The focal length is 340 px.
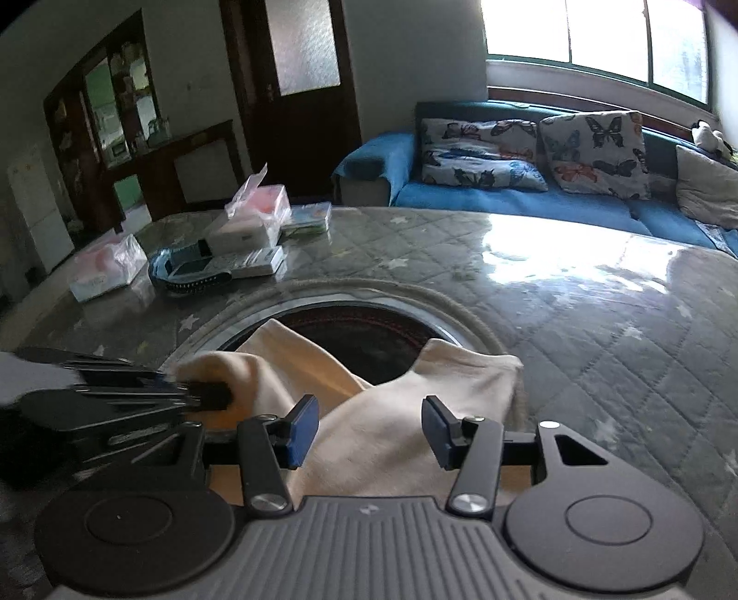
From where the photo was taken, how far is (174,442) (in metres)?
0.076

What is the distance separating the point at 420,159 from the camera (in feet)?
5.292

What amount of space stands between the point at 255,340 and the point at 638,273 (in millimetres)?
417

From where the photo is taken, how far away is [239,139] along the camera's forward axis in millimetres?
2149

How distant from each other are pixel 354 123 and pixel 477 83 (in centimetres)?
80.3

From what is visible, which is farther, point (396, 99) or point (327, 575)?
point (396, 99)

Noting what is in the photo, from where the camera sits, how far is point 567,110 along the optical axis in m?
1.442

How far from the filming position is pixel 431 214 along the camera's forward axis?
45.7 centimetres

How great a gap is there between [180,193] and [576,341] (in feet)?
9.598

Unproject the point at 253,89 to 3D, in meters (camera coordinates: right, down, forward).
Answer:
(-0.850, -1.692, 1.994)

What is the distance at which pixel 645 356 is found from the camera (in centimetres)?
21.8

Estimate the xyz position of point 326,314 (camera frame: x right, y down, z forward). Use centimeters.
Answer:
(-4.0, -0.5, 31.7)

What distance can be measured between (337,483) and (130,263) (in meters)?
0.472

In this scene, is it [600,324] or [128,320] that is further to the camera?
[128,320]

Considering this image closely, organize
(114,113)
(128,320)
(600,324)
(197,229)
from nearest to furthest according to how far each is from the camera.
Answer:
(600,324) → (128,320) → (197,229) → (114,113)

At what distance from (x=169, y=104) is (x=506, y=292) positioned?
9.763 ft

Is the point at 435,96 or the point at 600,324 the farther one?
the point at 435,96

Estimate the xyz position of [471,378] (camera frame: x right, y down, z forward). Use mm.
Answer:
(71, 41, 228)

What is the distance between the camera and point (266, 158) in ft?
7.672

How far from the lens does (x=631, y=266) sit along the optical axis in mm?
316

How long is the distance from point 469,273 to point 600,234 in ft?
0.746

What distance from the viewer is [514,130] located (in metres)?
1.445

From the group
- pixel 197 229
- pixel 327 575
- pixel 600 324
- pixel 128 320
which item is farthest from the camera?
pixel 197 229
